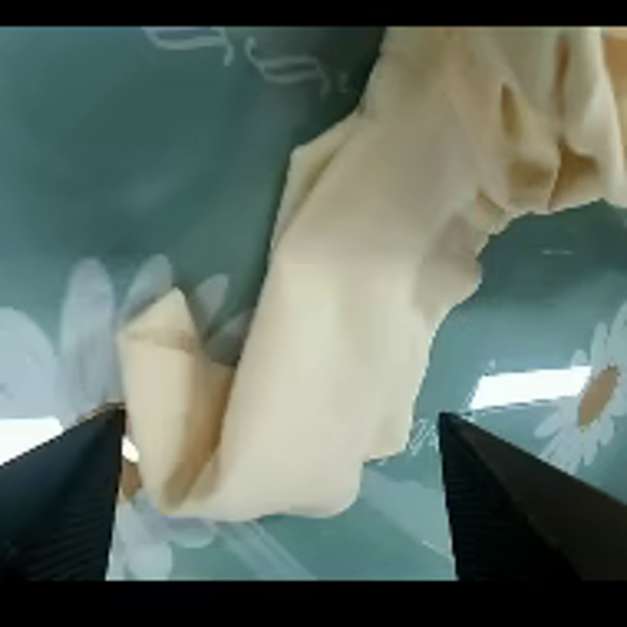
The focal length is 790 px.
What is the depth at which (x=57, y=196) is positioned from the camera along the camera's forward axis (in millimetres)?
174

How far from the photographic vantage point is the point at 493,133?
23.6cm

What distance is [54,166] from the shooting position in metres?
0.171

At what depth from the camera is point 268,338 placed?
0.226 m

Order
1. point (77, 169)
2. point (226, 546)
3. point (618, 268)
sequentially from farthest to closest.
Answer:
1. point (618, 268)
2. point (226, 546)
3. point (77, 169)

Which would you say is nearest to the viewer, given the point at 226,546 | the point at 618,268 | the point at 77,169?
the point at 77,169

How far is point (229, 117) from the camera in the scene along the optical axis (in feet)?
0.647

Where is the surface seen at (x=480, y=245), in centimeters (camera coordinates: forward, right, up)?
(28.3, 5.9, 2.4)

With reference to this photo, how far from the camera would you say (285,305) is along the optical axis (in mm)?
226

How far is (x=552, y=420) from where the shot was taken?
1.336 feet

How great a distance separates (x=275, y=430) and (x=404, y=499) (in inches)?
4.70

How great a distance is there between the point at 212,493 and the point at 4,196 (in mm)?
106

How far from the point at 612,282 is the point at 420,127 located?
19.9cm

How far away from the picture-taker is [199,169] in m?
0.197

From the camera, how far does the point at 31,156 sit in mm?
167

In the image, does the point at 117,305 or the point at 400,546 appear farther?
the point at 400,546

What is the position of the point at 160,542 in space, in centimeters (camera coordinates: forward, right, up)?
(23.9, -4.6, -7.0)

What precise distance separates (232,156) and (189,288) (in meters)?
0.036

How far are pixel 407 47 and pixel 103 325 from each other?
0.369ft

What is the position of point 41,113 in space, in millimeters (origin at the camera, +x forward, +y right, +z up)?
(165, -57, 42)

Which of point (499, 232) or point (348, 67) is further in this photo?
point (499, 232)

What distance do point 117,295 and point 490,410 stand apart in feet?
0.691
